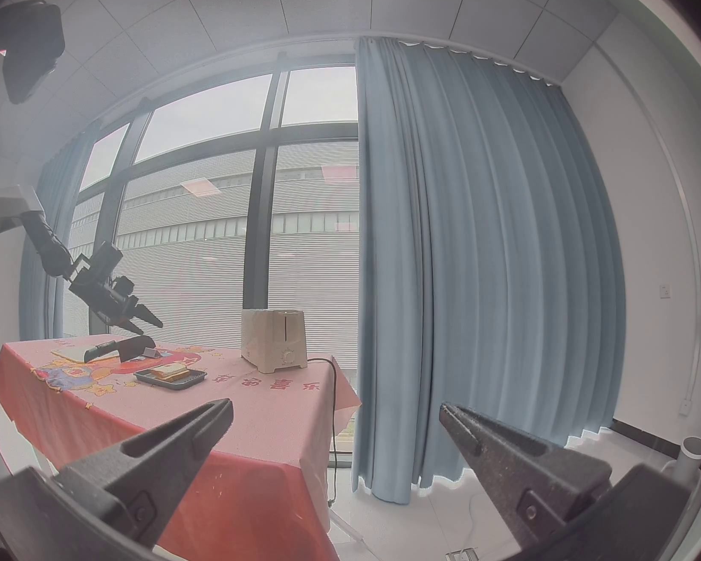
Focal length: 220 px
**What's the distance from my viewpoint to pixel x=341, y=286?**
Around 44.6 inches.

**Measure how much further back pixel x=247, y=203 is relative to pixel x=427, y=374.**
Around 12.6 inches.

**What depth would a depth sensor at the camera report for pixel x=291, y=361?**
Around 21.6 inches.

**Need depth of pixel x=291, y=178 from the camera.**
Around 47.6 inches.

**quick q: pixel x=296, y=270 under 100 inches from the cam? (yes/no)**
Yes.

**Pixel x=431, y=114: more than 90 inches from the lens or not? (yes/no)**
No.

